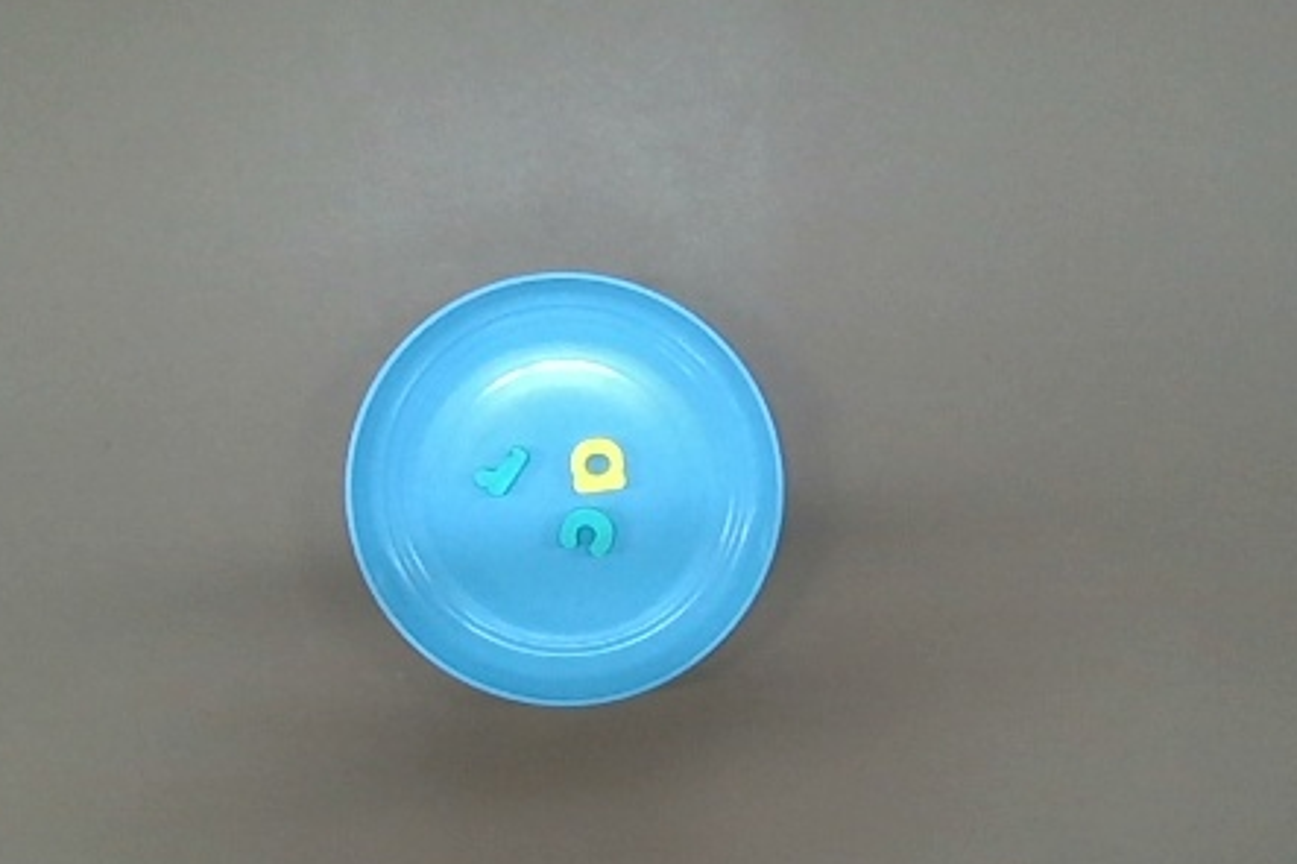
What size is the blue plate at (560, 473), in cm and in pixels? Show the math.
True size ≈ 19.8 cm
Edge pixels: (346, 489), (783, 489)
Size in the image = 783 - 346 = 437 px
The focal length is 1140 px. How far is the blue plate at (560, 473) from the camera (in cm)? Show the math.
Distance from the camera = focal length * true size / size in the image = 1140 * 19.8 / 437 = 51.7 cm
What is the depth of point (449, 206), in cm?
51.4
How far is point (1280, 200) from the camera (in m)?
0.513
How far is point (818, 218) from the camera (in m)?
0.515
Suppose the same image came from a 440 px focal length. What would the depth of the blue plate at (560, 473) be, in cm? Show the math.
Distance from the camera = focal length * true size / size in the image = 440 * 19.8 / 437 = 19.9 cm
